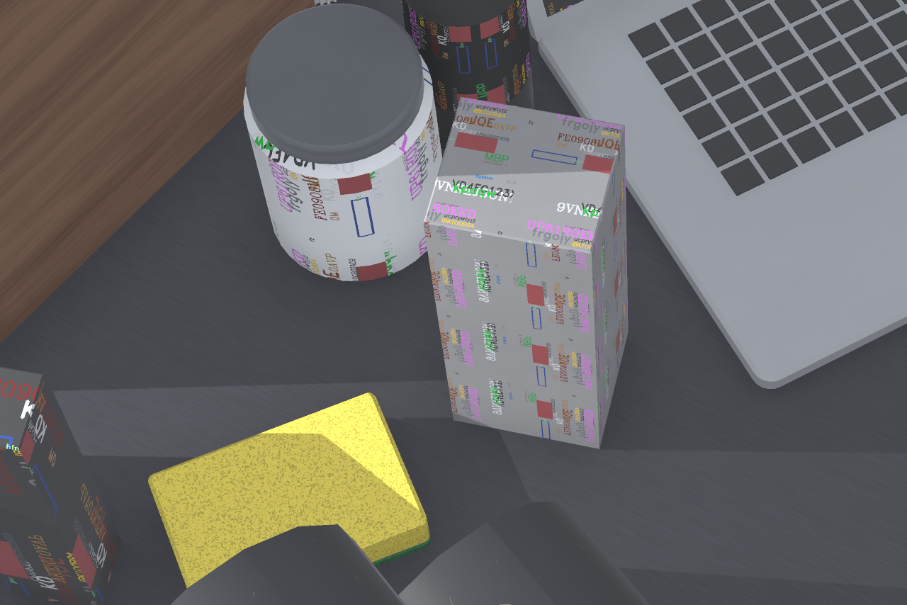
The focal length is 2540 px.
> What's the range from the camera to the jar located at (344, 139)? Report lengths in centimetres. Reply in plain English.
The camera sees the jar located at (344, 139) at a depth of 115.7 cm.
> Calculate the distance from the box located at (531, 268) to the jar located at (344, 139). Report lengths in centimetres. Reply in plain English.
The jar located at (344, 139) lies at a distance from the box located at (531, 268) of about 13.5 cm.
> How far into the scene is the sponge located at (294, 489), counting from the camera? Report lengths in centimetres. Reply in plain English.
The distance between the lens and the sponge located at (294, 489) is 117.7 cm.
